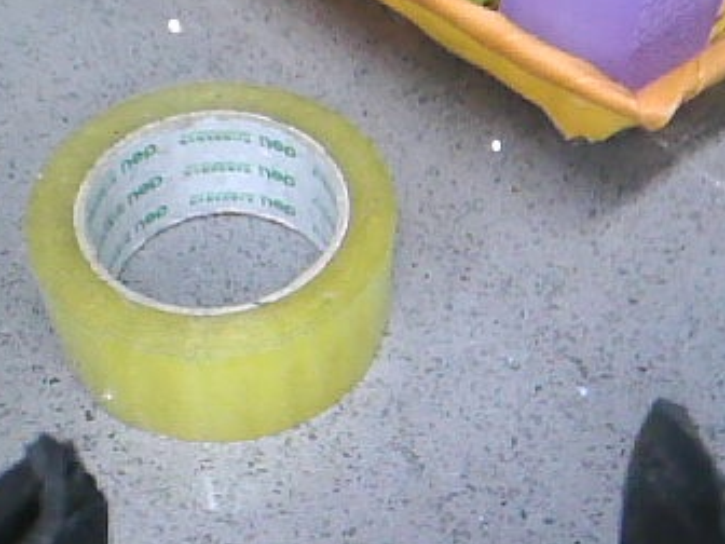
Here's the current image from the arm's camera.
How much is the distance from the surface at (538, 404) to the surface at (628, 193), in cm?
10.1
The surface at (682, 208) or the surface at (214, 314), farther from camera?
surface at (682, 208)
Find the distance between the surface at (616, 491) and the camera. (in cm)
31.9
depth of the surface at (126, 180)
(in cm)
34.8
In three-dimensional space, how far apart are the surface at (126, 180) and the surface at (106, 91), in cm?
8.6
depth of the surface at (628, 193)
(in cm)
39.3
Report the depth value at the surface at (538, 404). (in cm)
33.7
